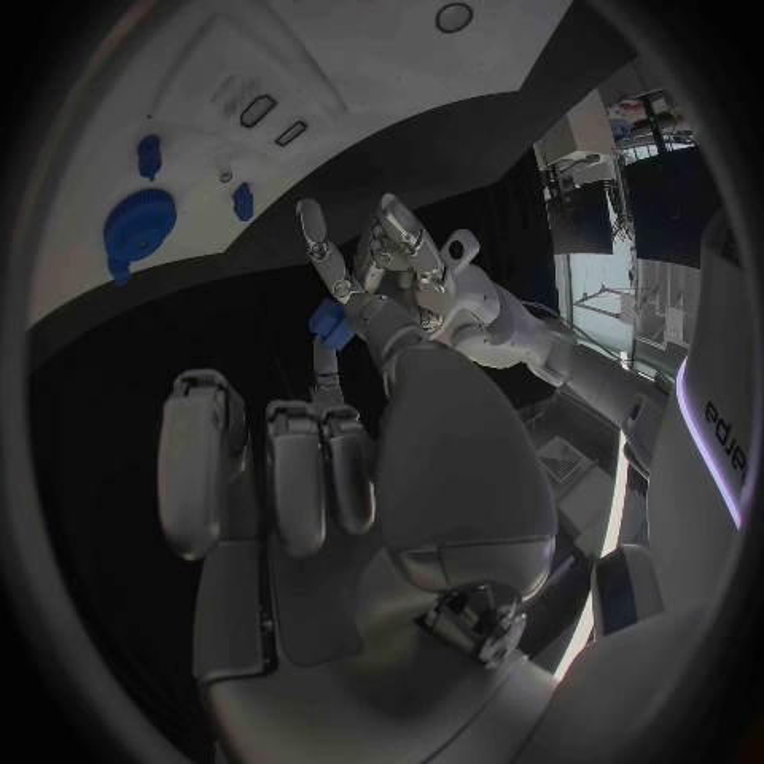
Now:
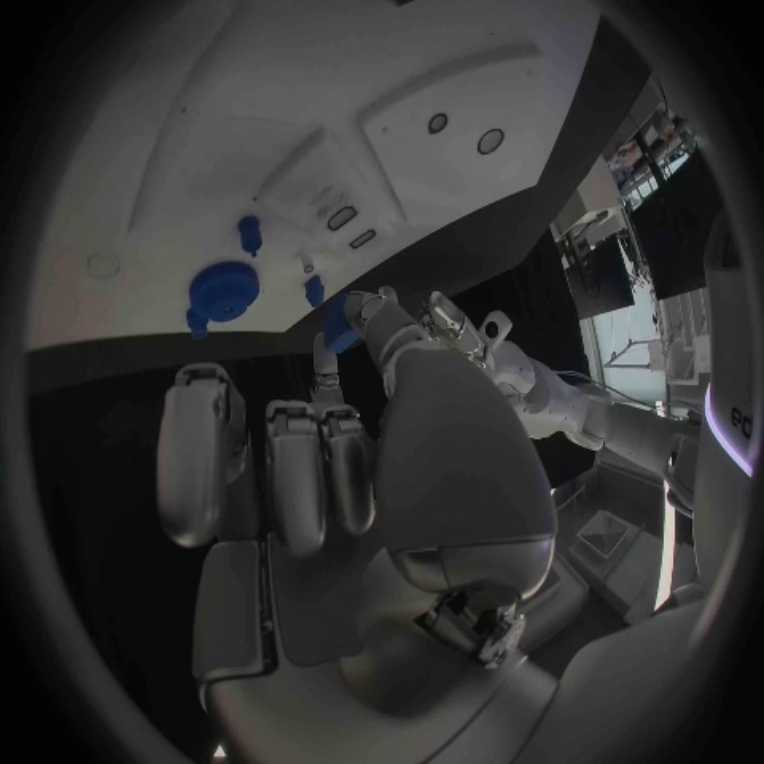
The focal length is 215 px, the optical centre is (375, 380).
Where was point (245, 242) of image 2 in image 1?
[144, 166]
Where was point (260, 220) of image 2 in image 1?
[160, 138]
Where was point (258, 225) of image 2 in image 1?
[159, 143]
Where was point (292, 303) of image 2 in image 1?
[218, 220]
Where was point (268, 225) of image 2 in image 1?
[169, 140]
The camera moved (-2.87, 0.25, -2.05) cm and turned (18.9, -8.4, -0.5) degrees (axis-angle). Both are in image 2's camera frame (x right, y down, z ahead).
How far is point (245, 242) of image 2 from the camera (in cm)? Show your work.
In image 1: (144, 166)
Lens distortion: too large to triangulate
Depth by eye ≈ 10.9 cm
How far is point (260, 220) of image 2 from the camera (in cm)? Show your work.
In image 1: (160, 138)
Lens distortion: too large to triangulate
Depth by eye ≈ 11.5 cm
